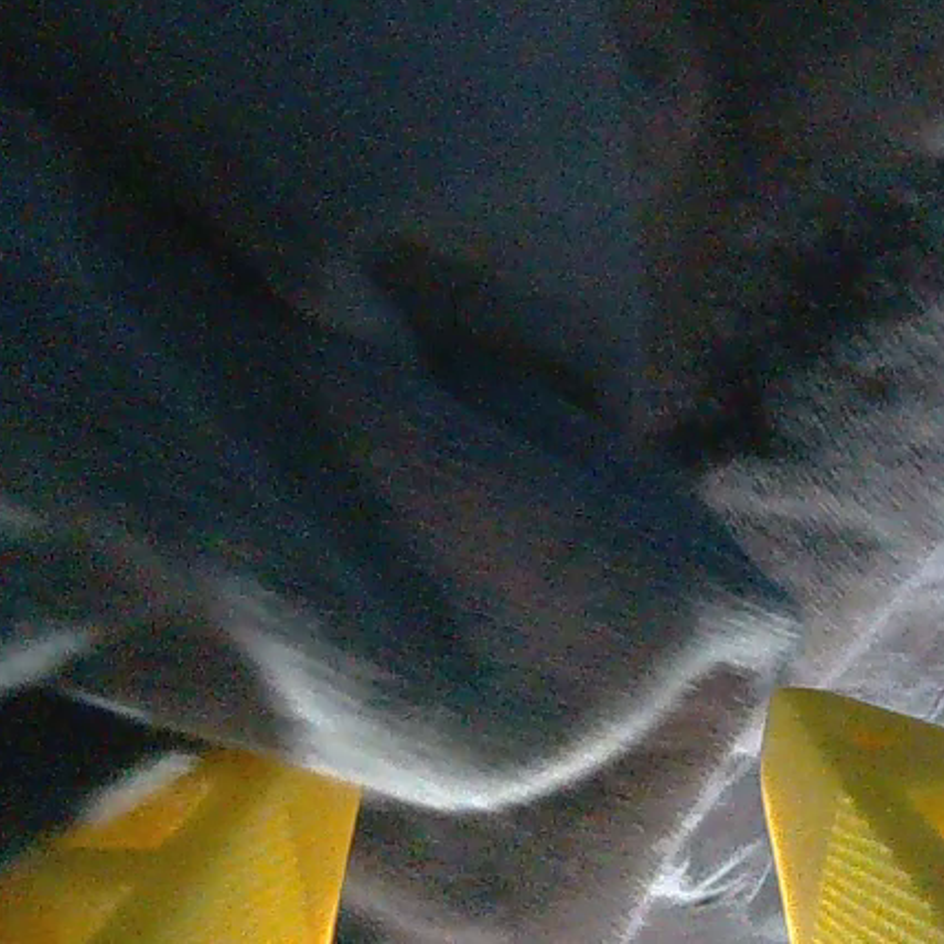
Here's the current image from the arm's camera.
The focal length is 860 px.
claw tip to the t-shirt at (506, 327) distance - 4.4 cm.
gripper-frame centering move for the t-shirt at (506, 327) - 0.6 cm left, 4.2 cm up.
